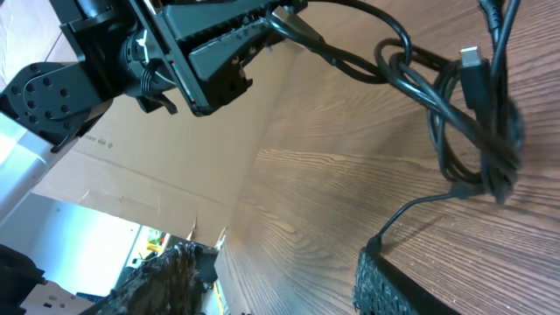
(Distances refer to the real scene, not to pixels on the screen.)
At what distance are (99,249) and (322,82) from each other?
12.781 feet

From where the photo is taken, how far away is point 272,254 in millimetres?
616

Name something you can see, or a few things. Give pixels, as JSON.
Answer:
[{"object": "knot", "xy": [464, 115]}]

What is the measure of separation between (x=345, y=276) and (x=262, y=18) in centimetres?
35.0

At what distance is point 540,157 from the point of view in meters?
0.239

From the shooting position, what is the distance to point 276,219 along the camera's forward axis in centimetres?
66.5

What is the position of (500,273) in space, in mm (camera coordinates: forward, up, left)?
(233, -97, -184)

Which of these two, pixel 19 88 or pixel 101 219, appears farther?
pixel 101 219

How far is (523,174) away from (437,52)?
222mm

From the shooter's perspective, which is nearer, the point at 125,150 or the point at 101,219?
the point at 125,150

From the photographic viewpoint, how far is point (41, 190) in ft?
2.619

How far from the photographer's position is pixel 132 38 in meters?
0.230

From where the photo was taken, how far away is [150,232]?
11.911 ft

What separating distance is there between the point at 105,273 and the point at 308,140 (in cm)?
394.9

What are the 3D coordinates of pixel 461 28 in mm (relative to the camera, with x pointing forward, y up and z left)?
(373, 169, -244)

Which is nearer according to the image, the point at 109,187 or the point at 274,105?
the point at 109,187

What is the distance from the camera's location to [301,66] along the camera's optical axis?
942 mm

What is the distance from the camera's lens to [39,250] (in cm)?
331.6
